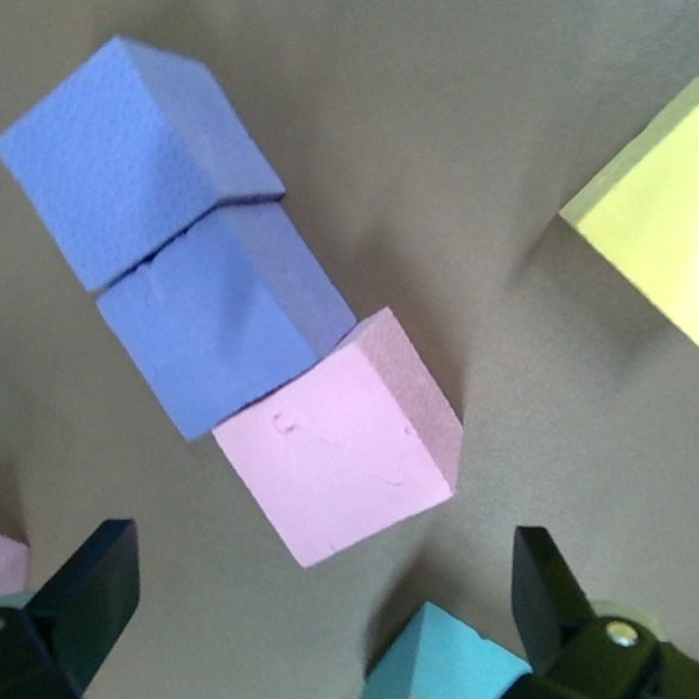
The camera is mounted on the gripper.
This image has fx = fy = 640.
Input: Hey, how wide's the blue cube at (137, 145)?
A. 5 inches B. 8 inches C. 3 inches D. 12 inches
Output: C.
Input: Hey, how wide's the pink block at (346, 451)?
A. 1 inch B. 2 inches C. 3 inches D. 5 inches
Output: C.
Input: Now find how far the pink block at (346, 451) is from the blue cube at (137, 145).
A. 5 inches B. 16 inches C. 9 inches
Output: A.
